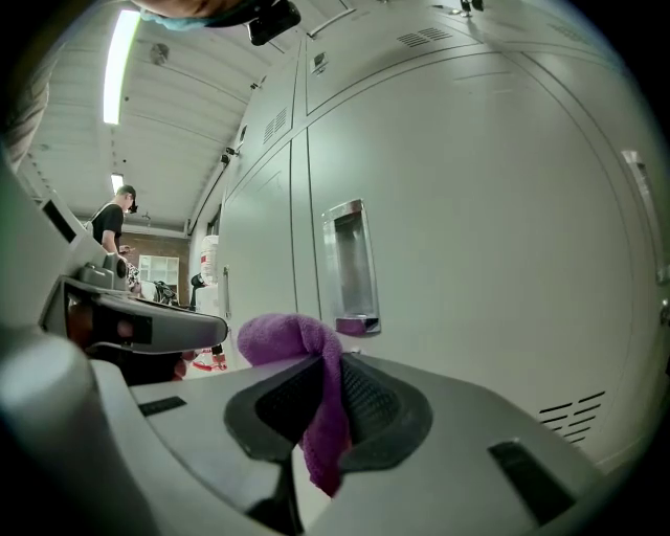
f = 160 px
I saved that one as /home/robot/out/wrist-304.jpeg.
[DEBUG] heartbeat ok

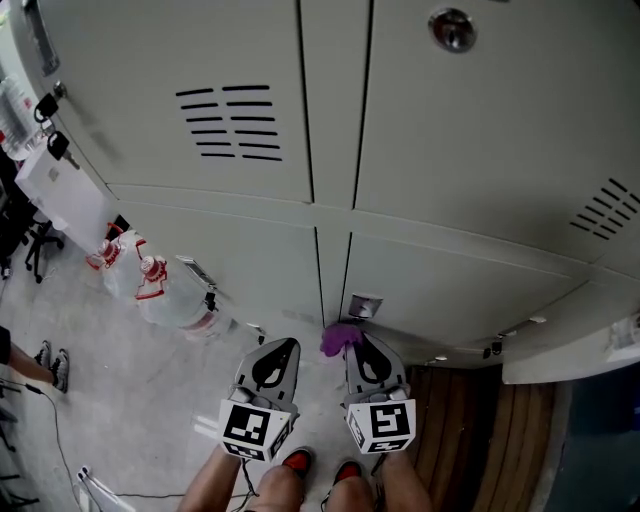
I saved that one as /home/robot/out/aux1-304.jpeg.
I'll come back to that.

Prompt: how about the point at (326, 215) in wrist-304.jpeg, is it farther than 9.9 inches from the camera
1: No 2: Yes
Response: 1: No

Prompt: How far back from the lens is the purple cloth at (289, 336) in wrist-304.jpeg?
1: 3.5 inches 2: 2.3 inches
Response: 1: 3.5 inches

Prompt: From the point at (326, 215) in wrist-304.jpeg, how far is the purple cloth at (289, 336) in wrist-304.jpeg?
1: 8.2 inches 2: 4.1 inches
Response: 2: 4.1 inches

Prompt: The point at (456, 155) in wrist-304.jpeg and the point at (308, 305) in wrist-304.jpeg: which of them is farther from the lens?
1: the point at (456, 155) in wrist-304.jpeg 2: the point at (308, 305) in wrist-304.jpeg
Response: 2: the point at (308, 305) in wrist-304.jpeg

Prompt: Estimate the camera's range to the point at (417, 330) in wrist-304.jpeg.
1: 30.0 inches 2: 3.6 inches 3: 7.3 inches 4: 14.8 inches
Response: 2: 3.6 inches

